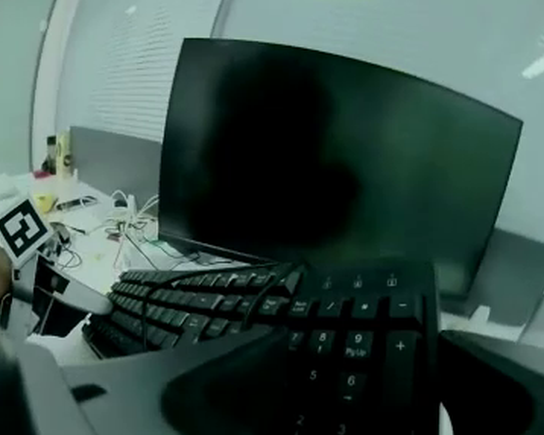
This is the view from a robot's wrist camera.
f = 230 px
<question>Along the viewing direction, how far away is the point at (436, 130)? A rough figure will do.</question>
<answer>0.28 m</answer>
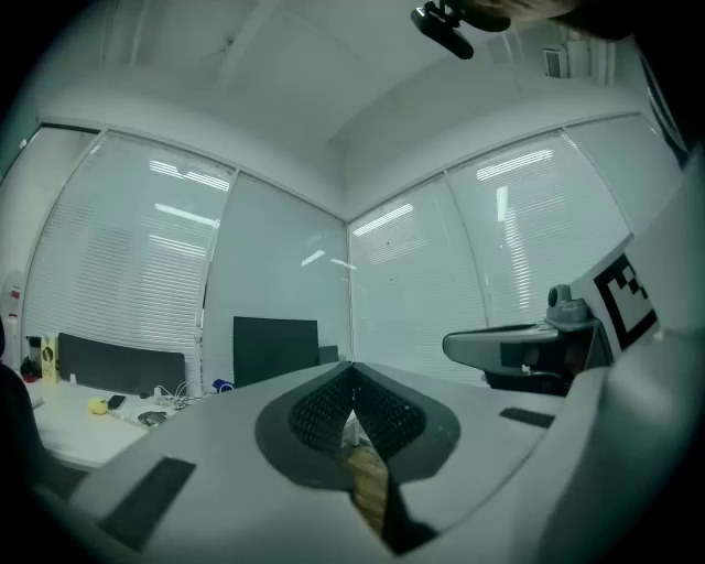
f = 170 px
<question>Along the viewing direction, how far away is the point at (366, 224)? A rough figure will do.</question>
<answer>1.76 m</answer>
